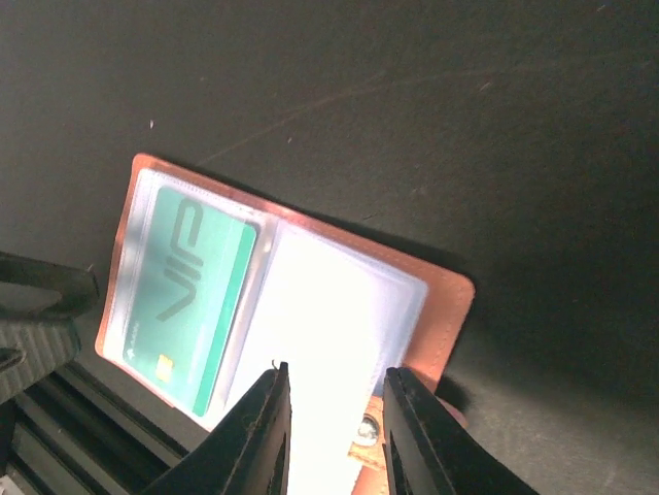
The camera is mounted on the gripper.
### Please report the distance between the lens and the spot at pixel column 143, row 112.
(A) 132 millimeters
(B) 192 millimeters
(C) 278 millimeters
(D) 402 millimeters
(B) 192 millimeters

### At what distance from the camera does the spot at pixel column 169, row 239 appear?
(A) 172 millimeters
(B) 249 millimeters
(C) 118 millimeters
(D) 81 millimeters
(A) 172 millimeters

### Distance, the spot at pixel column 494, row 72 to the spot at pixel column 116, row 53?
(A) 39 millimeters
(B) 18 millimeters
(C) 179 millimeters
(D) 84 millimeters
(C) 179 millimeters

